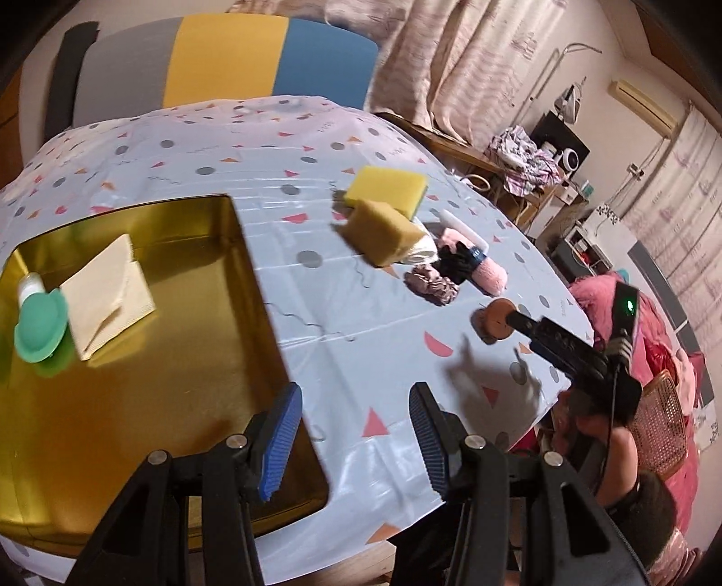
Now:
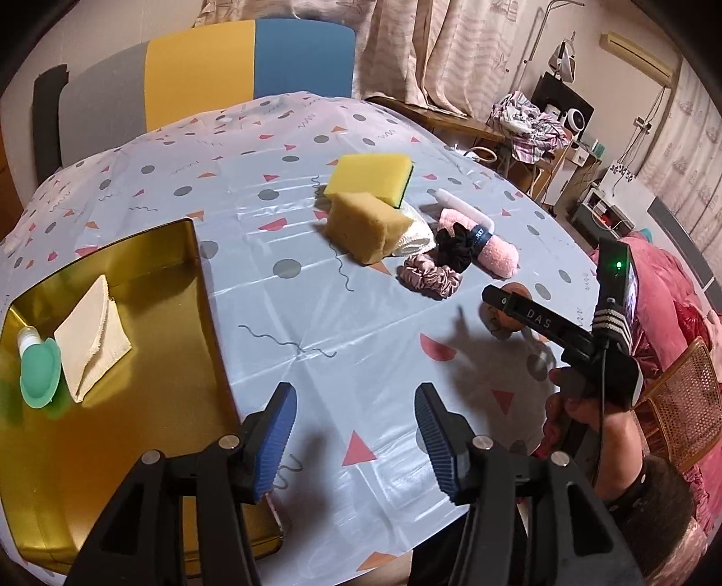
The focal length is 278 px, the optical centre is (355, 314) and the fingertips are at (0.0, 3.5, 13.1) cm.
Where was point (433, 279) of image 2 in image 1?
[437, 286]
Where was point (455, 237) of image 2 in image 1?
[457, 254]
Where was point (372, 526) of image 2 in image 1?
[384, 496]
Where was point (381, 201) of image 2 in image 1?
[399, 213]
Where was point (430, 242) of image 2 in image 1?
[434, 255]
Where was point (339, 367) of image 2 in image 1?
[357, 350]
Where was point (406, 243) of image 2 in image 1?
[415, 253]
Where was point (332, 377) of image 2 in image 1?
[351, 358]
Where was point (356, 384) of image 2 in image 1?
[371, 367]
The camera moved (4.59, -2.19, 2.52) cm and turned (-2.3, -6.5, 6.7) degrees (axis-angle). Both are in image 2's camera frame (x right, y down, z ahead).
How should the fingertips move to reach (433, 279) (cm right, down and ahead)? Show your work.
Match in image 1: (437, 286)
Lens distortion: small
Corrected for the turn = (437, 286) rotated by (2.3, 6.5, -6.7) degrees = (468, 262)
Parallax in x = 468 − 433 = 35 px
Pixels from centre = 468 − 355 = 113 px
Depth = (focal length × move right − pixels from centre × move ahead) / parallax = (278 × 4.59 − 113 × 2.52) / 35 = (1276.02 − 284.76) / 35 = 991.26 / 35 = 28.3 cm
Right of the camera ≈ 8.3 cm
Down from the camera ≈ -3.7 cm
Offset = (right, down, depth) − fingertips = (8.3, -3.7, 28.3) − (0.0, 3.5, 13.1) = (8.3, -7.2, 15.2) cm
Would closing now pinch that exact spot? no
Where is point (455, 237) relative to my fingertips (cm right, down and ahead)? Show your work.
Match in image 1: (457, 254)
Lens distortion: small
Corrected for the turn = (457, 254) rotated by (2.3, 6.5, -6.7) degrees = (487, 225)
Parallax in x = 487 − 455 = 32 px
Pixels from centre = 487 − 355 = 132 px
Depth = (focal length × move right − pixels from centre × move ahead) / parallax = (278 × 4.59 − 132 × 2.52) / 32 = (1276.02 − 332.64) / 32 = 943.38 / 32 = 29.5 cm
Right of the camera ≈ 11.6 cm
Down from the camera ≈ -8.9 cm
Offset = (right, down, depth) − fingertips = (11.6, -8.9, 29.5) − (0.0, 3.5, 13.1) = (11.6, -12.4, 16.4) cm
Would closing now pinch that exact spot? no
